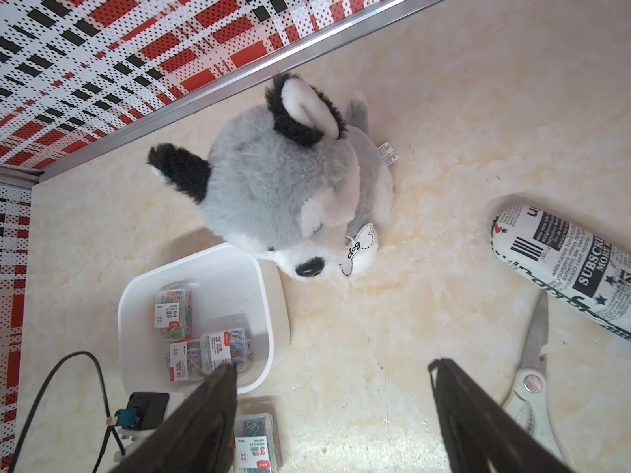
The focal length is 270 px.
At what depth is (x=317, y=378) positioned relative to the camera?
34.2cm

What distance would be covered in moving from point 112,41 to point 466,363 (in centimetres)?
64.4

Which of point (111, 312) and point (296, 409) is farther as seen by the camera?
point (111, 312)

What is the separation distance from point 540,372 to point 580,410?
44 mm

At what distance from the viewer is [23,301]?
65.6cm

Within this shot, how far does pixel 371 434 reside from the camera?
309mm

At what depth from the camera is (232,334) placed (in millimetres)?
370

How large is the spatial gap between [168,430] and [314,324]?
0.29m

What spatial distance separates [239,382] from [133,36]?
0.50m

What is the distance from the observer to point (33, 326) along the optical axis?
1.955 feet

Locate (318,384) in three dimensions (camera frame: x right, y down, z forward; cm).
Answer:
(0.6, 17.6, 34.1)

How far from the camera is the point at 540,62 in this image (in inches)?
11.07

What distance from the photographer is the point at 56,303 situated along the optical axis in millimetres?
576

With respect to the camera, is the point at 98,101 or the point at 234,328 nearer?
the point at 234,328

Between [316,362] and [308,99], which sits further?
[316,362]

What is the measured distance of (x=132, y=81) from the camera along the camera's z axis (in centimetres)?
50.2

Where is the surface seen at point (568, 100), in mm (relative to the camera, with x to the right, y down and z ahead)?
(275, -138, 266)

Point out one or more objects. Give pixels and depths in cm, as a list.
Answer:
- white storage box (275,287): 34.7 cm
